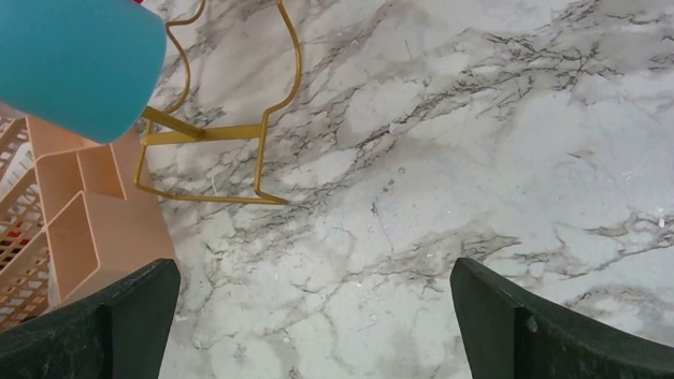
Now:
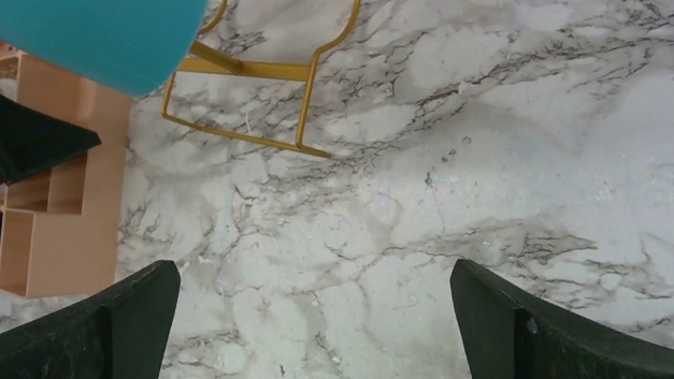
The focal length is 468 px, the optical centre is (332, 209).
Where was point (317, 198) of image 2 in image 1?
[280, 241]
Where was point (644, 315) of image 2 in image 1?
[569, 293]
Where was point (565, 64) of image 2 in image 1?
[470, 97]
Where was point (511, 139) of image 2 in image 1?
[437, 163]
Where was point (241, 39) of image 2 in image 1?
[203, 115]
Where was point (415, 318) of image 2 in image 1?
[378, 335]
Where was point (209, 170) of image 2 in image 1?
[181, 233]
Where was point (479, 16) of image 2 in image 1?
[398, 70]
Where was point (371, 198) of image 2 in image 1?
[327, 233]
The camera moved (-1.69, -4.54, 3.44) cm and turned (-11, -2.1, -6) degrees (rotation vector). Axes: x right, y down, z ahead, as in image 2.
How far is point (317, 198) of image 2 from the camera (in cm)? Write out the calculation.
Match in image 1: (280, 241)
Lens distortion: small
Without the rotation = (280, 241) rotated by (11, 2.1, 6) degrees = (299, 146)
Parallax in y = 146 − 198 = -52 px
Pixels from centre = 146 − 209 = -63 px
Depth = (focal length × move down − pixels from centre × move ahead) / parallax = (468 × (-4.54) − (-63) × 3.44) / (-52) = (-2124.72 − (-216.72)) / (-52) = -1908 / (-52) = 36.7 cm
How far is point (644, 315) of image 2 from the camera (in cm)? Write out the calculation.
Match in image 1: (569, 293)
Lens distortion: small
Without the rotation = (569, 293) rotated by (11, 2.1, 6) degrees = (580, 228)
Parallax in y = 228 − 315 = -87 px
Pixels from centre = 228 − 209 = 19 px
Depth = (focal length × move down − pixels from centre × move ahead) / parallax = (468 × (-4.54) − 19 × 3.44) / (-87) = (-2124.72 − 65.36) / (-87) = -2190.08 / (-87) = 25.2 cm
